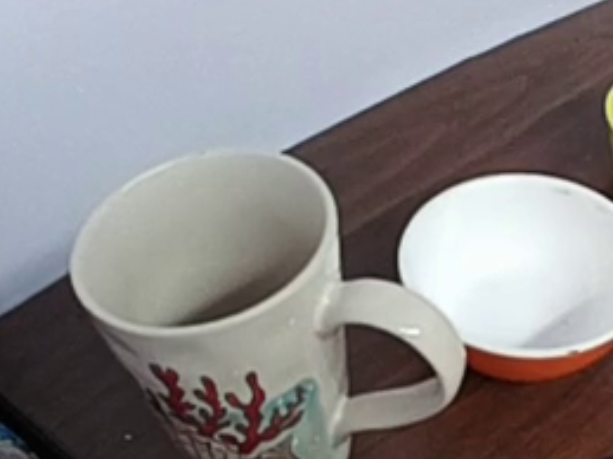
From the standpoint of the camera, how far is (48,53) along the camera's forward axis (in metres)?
0.414

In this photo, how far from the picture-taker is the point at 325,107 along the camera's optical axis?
0.547 m

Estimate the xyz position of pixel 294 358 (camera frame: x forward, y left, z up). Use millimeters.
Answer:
(263, 4, -43)

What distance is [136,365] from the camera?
25.9cm

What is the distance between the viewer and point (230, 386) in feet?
0.845

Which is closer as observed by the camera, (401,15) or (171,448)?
(171,448)

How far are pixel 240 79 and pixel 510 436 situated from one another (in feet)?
0.904

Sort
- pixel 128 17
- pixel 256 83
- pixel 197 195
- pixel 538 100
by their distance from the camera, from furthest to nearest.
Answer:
pixel 538 100 > pixel 256 83 > pixel 128 17 > pixel 197 195

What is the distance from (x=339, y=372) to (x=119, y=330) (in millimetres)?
91

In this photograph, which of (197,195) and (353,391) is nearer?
(197,195)

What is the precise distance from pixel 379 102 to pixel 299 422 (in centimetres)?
31.7

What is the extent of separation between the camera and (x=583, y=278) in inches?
14.75

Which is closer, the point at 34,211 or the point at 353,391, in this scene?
the point at 353,391

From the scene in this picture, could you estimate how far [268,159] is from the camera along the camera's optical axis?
0.968ft

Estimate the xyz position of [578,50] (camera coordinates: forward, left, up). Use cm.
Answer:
(58.6, -20.6, 14.4)

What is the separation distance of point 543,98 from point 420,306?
0.338 meters

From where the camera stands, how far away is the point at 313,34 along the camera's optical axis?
0.512 meters

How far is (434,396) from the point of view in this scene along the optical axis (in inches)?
10.53

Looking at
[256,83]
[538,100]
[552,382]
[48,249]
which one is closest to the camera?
[552,382]

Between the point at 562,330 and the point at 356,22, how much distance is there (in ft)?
0.853

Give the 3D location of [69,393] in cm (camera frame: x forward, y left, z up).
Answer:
(40.4, 12.6, -8.3)

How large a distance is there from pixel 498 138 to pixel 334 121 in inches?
4.55

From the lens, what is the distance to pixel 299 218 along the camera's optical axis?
294 millimetres
